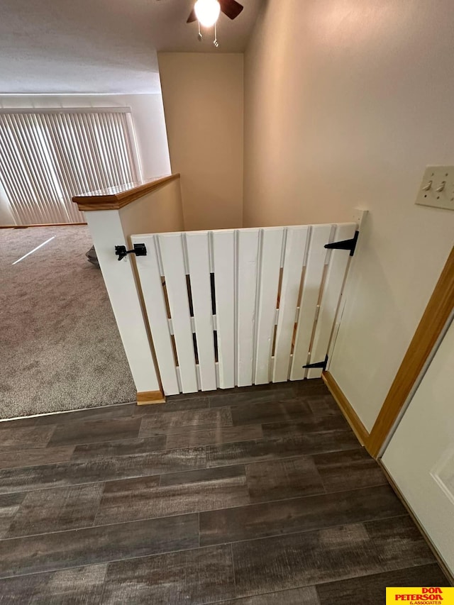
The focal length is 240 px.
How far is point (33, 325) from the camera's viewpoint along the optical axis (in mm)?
2189

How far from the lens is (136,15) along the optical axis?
6.86 feet

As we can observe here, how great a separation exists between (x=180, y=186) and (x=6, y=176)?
4.74 meters

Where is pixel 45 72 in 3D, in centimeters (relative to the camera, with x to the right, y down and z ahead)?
(-265, -335, 350)

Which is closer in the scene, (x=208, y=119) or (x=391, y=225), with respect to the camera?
(x=391, y=225)

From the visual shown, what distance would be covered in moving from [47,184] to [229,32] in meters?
5.09

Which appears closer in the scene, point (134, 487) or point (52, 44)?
point (134, 487)

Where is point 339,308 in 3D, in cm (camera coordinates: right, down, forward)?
(62, 4, 133)

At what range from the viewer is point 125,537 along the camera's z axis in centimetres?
95

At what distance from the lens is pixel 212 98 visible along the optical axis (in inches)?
121

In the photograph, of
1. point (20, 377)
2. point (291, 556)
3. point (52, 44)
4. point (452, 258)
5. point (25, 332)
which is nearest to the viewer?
point (452, 258)

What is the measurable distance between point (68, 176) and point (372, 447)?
6981mm

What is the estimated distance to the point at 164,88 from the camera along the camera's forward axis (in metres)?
3.01

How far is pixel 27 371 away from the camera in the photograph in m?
1.70

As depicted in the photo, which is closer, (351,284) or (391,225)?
(391,225)

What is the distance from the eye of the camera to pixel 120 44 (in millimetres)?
2615

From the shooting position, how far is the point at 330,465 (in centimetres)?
115

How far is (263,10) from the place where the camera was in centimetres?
202

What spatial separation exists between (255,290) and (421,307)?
0.64 m

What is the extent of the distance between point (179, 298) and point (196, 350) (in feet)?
1.46

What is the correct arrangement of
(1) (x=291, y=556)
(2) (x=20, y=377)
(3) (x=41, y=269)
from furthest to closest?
(3) (x=41, y=269)
(2) (x=20, y=377)
(1) (x=291, y=556)

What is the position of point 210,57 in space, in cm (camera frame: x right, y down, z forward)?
(-20, -295, 290)

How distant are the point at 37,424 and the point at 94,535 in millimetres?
714
